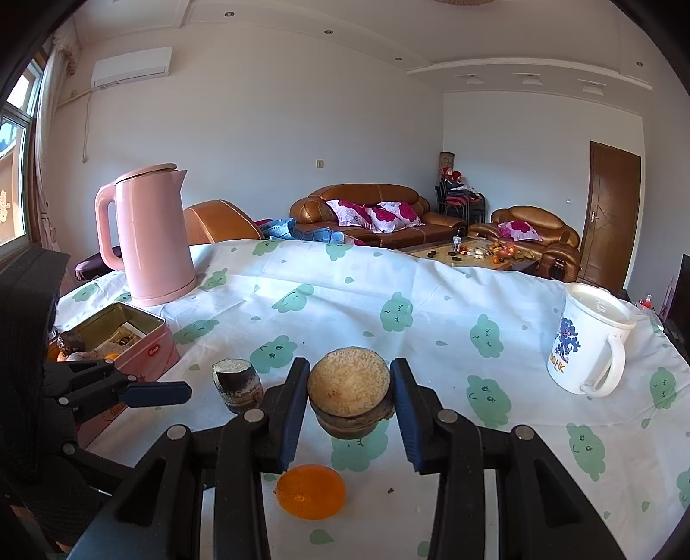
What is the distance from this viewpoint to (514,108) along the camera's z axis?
2710mm

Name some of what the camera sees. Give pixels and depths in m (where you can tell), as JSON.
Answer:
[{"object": "pink kettle", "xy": [151, 241], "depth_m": 0.332}, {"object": "white mug", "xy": [591, 340]}]

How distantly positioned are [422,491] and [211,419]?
17.1cm

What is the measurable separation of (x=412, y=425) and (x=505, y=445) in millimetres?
33

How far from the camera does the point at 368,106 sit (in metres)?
2.81

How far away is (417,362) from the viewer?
0.26 metres

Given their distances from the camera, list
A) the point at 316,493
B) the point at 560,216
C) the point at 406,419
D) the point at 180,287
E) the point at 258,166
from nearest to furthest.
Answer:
the point at 406,419 → the point at 316,493 → the point at 180,287 → the point at 258,166 → the point at 560,216

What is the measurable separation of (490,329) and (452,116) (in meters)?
4.84

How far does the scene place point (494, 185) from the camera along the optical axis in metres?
3.47

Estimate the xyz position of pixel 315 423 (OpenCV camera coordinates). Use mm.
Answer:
(-26, 99, 189)

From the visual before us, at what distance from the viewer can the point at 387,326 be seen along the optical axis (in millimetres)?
321

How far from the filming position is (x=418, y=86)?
3.15 metres

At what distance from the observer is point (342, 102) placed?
2583 mm

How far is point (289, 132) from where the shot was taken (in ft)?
7.81

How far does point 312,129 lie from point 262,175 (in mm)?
800

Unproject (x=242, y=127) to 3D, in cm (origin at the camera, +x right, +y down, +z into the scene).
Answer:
(-103.5, -165.9, 206.2)

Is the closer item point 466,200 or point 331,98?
point 331,98

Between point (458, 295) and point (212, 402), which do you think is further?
point (458, 295)
